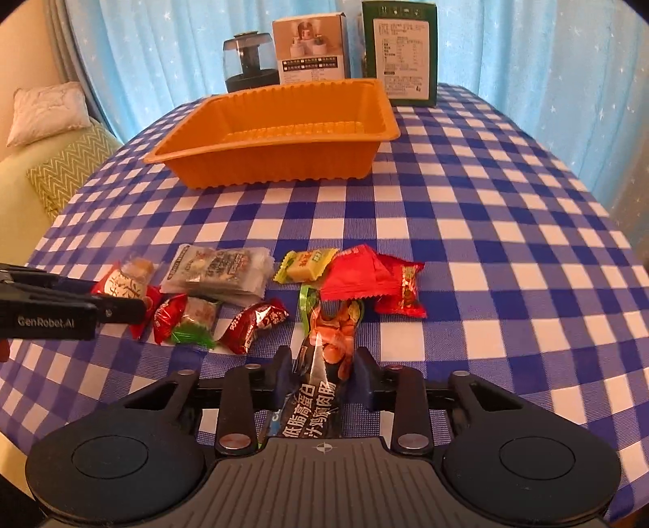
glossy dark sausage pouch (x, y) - column 324, row 365
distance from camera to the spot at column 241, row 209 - 29.5 centimetres
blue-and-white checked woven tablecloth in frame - true
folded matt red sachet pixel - column 357, row 276
